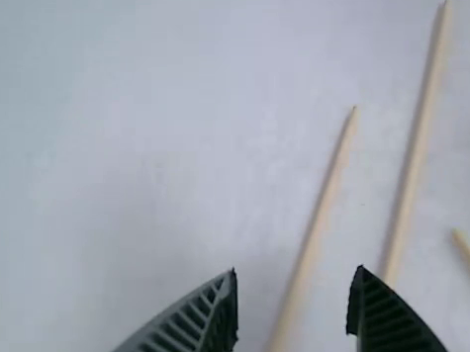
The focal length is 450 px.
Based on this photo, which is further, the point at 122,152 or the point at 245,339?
the point at 122,152

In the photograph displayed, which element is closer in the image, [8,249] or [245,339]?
[245,339]

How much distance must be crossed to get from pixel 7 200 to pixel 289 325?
0.604ft

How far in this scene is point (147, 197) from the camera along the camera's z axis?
0.238 metres

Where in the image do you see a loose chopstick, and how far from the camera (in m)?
[311,248], 0.195 m

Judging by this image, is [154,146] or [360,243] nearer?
[360,243]

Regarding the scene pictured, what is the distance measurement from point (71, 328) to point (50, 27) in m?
0.235

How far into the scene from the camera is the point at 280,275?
0.633ft

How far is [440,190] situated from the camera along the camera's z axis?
0.622ft

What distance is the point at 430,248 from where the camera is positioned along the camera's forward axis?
17.8cm

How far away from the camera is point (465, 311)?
0.162 m

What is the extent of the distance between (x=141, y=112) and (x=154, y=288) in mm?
111

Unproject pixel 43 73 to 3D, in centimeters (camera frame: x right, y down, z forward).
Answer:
(-13.1, -7.0, 32.1)

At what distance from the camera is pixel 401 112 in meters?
0.215

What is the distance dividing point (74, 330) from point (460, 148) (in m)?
0.196

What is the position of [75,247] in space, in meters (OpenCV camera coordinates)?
(-0.082, 0.037, 0.237)

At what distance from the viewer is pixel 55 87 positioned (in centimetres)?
31.0

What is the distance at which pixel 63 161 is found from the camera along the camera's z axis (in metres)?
0.272
